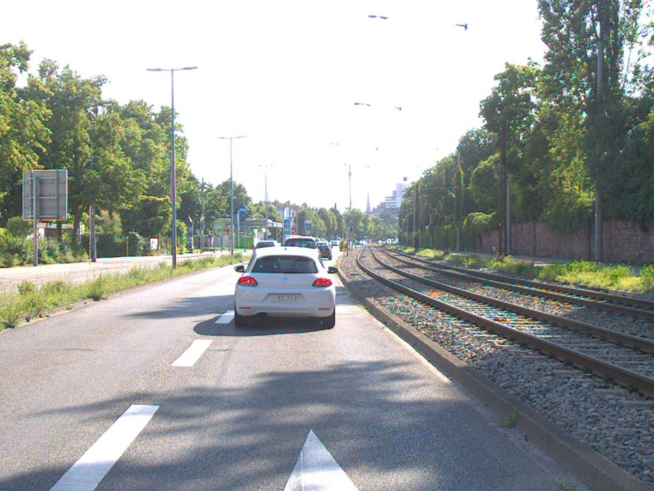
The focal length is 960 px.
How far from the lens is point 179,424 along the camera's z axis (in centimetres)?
769

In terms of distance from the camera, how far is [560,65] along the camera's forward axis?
48.8 m

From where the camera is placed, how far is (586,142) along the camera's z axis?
1856 inches

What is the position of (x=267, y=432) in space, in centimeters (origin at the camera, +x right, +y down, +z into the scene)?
(-45, 136, 736)

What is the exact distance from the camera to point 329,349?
42.3 feet

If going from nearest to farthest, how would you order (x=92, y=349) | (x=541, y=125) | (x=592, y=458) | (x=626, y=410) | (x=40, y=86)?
(x=592, y=458), (x=626, y=410), (x=92, y=349), (x=541, y=125), (x=40, y=86)

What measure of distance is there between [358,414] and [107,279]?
19.0 m

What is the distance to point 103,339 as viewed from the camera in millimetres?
14055

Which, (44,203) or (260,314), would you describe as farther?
(44,203)

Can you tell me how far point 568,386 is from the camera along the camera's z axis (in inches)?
341

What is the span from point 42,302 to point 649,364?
1277 centimetres

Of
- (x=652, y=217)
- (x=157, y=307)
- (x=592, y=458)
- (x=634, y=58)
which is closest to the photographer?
(x=592, y=458)

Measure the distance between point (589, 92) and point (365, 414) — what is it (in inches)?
1620

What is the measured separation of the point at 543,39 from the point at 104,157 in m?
37.8

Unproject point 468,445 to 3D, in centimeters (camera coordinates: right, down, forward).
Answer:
(103, 138, 698)

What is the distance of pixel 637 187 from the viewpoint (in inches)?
1684

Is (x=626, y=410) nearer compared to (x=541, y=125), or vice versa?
(x=626, y=410)

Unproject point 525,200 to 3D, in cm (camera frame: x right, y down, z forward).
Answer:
(1397, -301, 6794)

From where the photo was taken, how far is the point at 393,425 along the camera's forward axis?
776 cm

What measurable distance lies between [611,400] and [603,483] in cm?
232

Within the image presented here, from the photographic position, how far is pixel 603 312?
17.1 meters

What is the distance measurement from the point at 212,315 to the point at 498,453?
38.3ft

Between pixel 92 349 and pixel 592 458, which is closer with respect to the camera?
pixel 592 458
